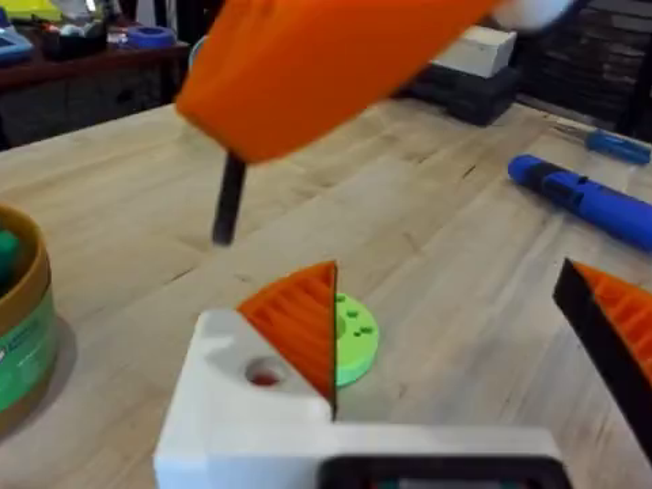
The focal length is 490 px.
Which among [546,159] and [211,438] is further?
[546,159]

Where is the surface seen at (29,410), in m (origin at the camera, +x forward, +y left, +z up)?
(0.303, 0.182, -0.102)

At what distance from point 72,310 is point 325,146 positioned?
15.67 inches

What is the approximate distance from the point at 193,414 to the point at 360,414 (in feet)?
0.840

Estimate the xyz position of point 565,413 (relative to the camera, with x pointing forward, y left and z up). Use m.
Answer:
(0.346, -0.169, -0.119)

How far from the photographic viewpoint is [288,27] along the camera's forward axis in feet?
0.232

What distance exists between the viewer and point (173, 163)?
591 mm

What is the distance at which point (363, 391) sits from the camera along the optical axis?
34.6 centimetres

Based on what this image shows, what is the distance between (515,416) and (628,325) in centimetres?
23.4

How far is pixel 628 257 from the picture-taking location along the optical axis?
0.517m

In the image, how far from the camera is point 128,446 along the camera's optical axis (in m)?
0.297

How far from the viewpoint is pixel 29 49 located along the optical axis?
1246 millimetres

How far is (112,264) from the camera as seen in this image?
1.416ft

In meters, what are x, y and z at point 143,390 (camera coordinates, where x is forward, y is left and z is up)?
(0.329, 0.122, -0.097)

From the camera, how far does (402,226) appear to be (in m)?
0.527

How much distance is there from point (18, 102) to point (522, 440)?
2.769m

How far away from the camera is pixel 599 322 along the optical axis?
0.462 ft

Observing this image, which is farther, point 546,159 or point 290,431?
point 546,159

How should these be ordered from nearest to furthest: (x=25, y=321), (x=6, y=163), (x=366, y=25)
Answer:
(x=366, y=25)
(x=25, y=321)
(x=6, y=163)

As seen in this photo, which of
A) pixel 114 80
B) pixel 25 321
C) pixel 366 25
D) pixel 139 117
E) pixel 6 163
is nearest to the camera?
pixel 366 25

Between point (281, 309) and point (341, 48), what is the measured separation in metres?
0.074

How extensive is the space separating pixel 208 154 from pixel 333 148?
0.166m

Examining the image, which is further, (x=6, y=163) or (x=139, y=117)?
(x=139, y=117)
